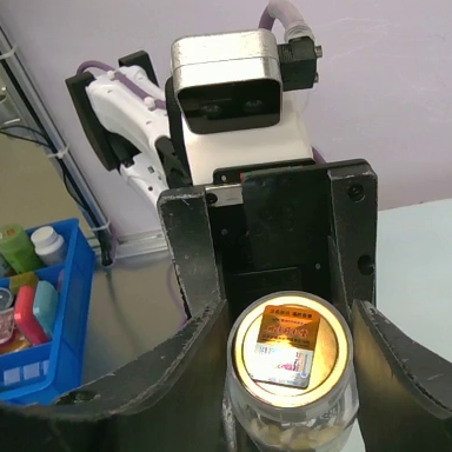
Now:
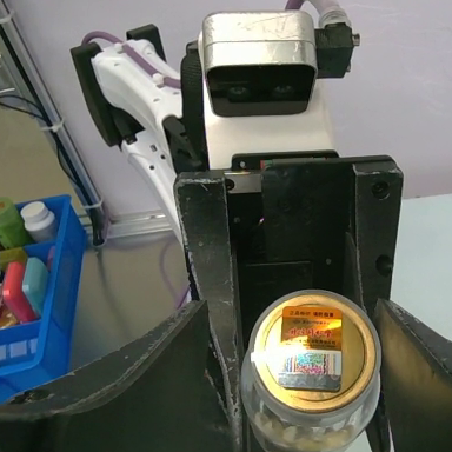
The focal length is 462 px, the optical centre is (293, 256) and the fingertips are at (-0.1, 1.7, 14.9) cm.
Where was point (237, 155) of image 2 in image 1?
[218, 170]
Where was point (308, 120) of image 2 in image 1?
[283, 131]
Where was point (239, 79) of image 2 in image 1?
[209, 98]
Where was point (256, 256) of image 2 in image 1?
[245, 265]
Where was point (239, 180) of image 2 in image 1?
[221, 193]
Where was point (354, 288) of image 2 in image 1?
[338, 290]
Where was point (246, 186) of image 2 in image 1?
[229, 199]
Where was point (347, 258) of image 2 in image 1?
[331, 261]
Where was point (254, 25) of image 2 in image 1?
[219, 46]
